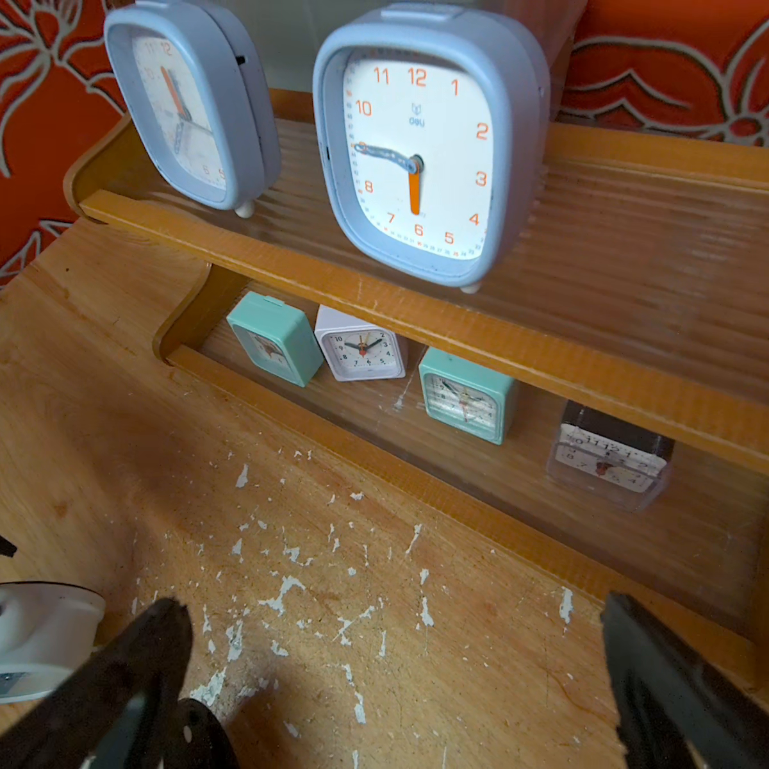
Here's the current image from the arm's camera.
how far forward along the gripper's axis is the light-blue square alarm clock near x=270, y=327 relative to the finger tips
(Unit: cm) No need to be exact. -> Around 24cm forward.
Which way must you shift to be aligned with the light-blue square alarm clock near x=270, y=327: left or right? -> Left.
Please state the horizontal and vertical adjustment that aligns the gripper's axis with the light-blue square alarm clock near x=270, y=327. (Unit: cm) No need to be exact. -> Move the gripper 9cm left and 3cm down.
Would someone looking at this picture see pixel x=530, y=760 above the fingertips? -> No.
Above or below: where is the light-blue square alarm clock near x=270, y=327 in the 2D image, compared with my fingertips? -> In the 2D image, the light-blue square alarm clock near x=270, y=327 is above the fingertips.
